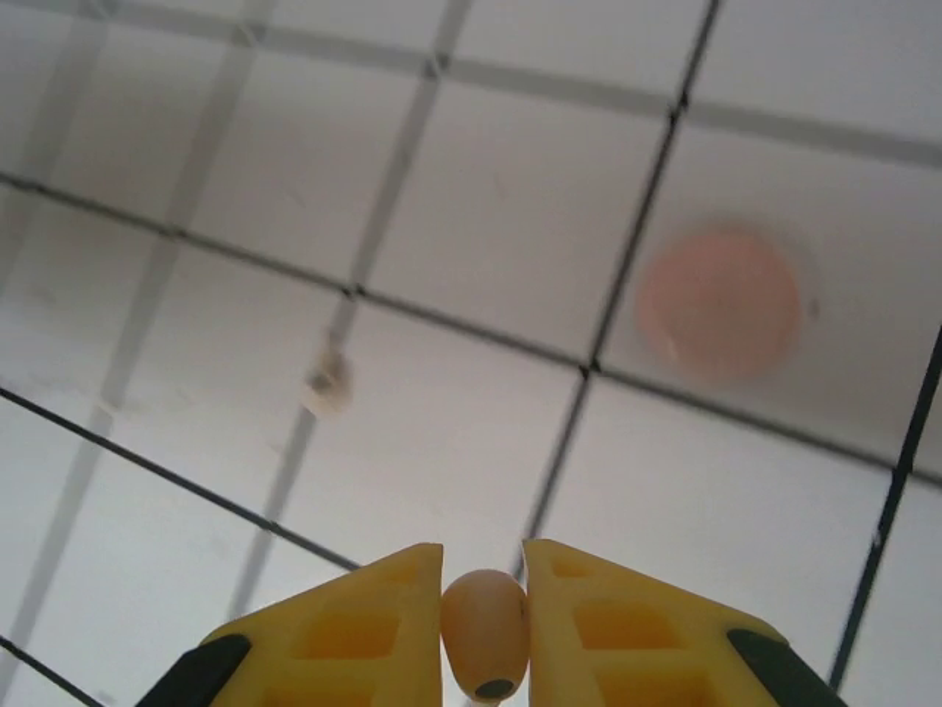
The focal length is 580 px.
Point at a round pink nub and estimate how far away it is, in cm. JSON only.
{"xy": [720, 299], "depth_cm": 18.0}
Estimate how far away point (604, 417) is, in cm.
20.3
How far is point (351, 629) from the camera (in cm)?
7.1
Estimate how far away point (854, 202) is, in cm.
19.0
